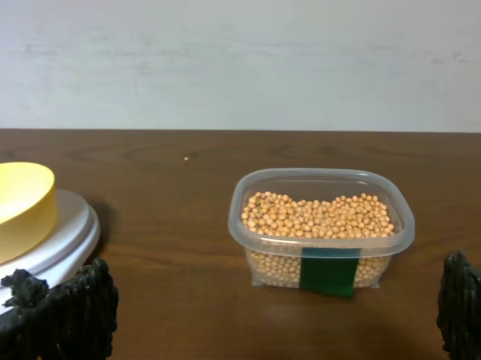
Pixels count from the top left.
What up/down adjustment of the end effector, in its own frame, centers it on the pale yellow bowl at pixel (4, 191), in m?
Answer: Down 0.076 metres
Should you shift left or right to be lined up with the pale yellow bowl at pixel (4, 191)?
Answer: Left
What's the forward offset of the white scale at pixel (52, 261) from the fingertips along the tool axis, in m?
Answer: 0.151 metres
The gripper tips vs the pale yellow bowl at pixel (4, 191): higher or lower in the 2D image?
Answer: Lower
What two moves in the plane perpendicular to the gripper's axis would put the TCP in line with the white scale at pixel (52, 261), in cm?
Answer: Left 19.1 centimetres and down 11.1 centimetres
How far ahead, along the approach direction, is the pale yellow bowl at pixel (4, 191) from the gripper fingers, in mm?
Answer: 216 millimetres
